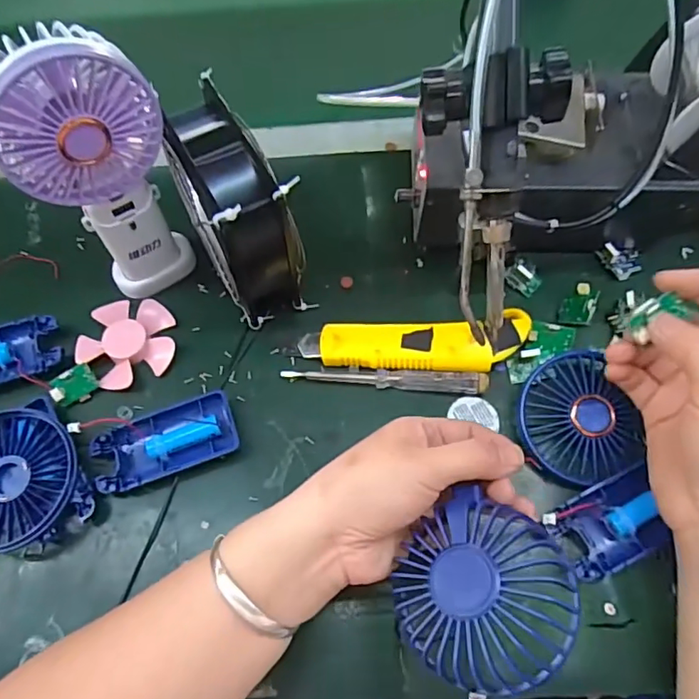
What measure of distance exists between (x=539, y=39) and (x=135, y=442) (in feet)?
1.974

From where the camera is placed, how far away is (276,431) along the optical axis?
36.5 centimetres

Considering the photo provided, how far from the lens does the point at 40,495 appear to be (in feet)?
1.085

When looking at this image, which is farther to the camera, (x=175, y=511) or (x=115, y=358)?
(x=115, y=358)

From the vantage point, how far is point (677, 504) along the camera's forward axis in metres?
0.284

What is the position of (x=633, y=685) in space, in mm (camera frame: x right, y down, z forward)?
(159, 189, 303)

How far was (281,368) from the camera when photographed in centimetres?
38.6

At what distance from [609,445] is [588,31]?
478 millimetres

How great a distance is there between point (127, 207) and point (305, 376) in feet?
0.524

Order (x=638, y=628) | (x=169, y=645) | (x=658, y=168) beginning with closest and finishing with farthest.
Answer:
(x=169, y=645) < (x=638, y=628) < (x=658, y=168)

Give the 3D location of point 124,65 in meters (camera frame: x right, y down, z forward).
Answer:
(-0.117, -0.146, 0.281)

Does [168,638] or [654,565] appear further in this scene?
[654,565]

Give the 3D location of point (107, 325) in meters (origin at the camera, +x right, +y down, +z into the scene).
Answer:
(-0.178, -0.017, 0.388)

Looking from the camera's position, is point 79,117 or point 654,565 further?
point 654,565

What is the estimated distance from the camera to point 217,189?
0.308 meters

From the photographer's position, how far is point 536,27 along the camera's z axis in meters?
0.617

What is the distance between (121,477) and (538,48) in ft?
2.064

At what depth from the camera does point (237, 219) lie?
300 mm

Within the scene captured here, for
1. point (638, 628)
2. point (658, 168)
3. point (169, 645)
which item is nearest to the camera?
point (169, 645)

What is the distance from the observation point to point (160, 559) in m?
0.327

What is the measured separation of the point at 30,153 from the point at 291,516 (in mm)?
232

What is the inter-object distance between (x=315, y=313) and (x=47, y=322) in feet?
0.641

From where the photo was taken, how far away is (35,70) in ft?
0.820
